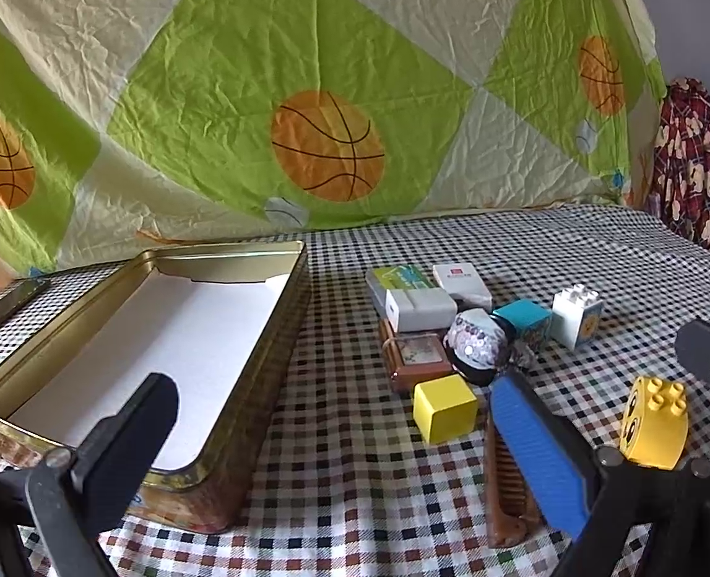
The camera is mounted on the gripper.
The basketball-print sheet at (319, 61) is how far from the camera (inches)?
17.2 in.

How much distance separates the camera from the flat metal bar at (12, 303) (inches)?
14.5 in.

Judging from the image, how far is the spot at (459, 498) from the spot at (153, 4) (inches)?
23.7 in.

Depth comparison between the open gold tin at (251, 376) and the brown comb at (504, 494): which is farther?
The open gold tin.

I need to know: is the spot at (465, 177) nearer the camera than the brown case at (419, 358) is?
No.

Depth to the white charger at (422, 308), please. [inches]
10.7 in.

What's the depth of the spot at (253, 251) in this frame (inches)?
15.2 in.

